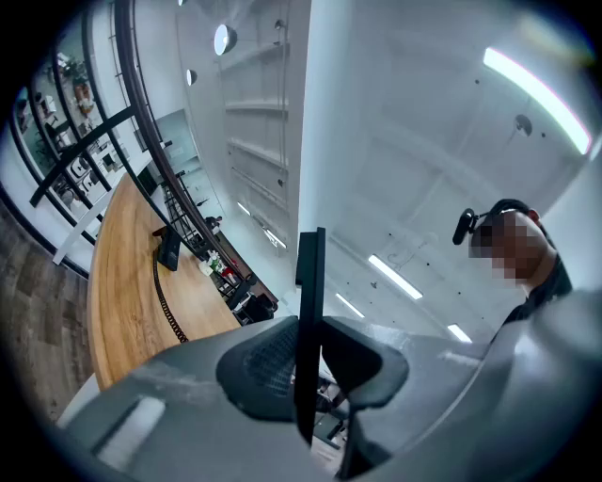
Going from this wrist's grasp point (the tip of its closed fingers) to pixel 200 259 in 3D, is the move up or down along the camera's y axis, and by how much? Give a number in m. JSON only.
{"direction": "down", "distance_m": 0.126}

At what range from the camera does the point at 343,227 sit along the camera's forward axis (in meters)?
3.739

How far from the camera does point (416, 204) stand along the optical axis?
2.089 metres

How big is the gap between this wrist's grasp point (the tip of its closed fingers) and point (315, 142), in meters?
1.767

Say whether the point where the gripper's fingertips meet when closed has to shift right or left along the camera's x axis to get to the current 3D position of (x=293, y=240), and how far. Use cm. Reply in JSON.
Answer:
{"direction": "left", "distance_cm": 21.0}

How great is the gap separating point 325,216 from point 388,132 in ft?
6.408

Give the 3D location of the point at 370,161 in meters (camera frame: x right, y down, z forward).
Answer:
(1.219, -1.500, 2.271)

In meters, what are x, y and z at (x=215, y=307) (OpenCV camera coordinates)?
(-0.578, 0.426, 0.796)

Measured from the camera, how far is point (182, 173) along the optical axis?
4.455m

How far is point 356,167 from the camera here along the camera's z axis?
250.8 centimetres

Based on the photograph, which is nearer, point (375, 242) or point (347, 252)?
point (375, 242)

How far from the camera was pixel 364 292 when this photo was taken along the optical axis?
4538 millimetres

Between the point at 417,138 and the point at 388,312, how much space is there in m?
4.889

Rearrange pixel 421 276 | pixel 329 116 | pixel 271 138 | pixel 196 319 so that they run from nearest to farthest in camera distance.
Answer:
pixel 196 319
pixel 329 116
pixel 421 276
pixel 271 138

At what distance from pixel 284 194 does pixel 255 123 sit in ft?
8.445

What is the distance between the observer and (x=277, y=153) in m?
3.845

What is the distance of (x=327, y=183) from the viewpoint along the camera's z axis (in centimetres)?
217.1

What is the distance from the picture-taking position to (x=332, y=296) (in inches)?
220.69

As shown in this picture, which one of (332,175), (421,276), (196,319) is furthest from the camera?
(421,276)

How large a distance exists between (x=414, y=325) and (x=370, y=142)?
525.0 centimetres

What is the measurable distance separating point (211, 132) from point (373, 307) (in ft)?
30.701

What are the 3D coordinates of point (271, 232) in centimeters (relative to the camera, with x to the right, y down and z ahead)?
(-137.3, -40.3, 585.7)

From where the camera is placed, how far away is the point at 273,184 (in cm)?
463.7

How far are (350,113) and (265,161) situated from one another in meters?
3.517

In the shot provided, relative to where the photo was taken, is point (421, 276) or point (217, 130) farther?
point (217, 130)

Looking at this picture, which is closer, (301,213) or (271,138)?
(301,213)

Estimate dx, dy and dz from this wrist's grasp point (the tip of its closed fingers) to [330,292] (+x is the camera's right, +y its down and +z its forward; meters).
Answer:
(1.100, 2.025, 5.566)
